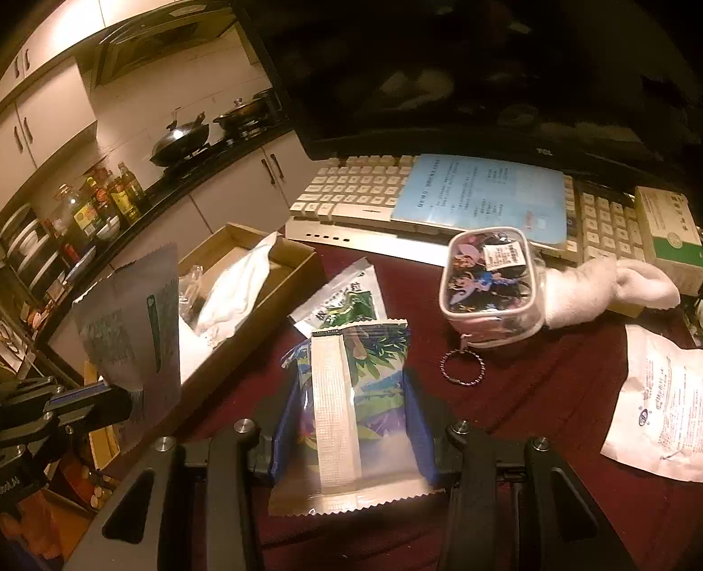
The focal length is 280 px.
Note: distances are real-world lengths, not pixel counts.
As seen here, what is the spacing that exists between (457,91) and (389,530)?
0.367 m

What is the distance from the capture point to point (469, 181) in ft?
0.808

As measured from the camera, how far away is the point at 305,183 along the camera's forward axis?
4.088ft

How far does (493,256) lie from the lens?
182 mm

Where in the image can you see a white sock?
[610,286]

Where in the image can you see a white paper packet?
(664, 403)

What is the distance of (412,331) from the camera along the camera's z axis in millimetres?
198

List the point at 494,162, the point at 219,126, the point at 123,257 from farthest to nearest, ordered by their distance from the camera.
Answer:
the point at 219,126
the point at 123,257
the point at 494,162

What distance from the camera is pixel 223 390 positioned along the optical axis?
0.200m

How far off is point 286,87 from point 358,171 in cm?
17.5

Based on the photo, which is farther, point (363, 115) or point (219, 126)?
point (219, 126)

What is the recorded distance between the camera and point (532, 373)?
14.4 centimetres

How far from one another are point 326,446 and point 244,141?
3.915ft

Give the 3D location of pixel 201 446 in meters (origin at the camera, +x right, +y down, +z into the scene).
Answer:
(-0.046, 0.049, 0.065)

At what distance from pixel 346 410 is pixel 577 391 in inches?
5.93

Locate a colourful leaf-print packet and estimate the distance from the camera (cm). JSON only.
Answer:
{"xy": [353, 395], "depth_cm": 10.3}

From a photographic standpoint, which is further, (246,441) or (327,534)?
(327,534)

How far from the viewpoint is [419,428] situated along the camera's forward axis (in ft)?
0.259

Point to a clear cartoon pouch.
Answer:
(488, 278)

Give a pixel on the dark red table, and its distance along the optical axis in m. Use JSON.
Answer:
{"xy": [534, 395], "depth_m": 0.134}

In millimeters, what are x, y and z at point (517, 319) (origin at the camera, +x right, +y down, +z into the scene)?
(96, 19, 138)

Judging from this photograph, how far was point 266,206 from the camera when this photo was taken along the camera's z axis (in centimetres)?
110.9

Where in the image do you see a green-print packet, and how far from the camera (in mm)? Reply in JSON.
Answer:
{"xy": [340, 300], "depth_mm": 216}
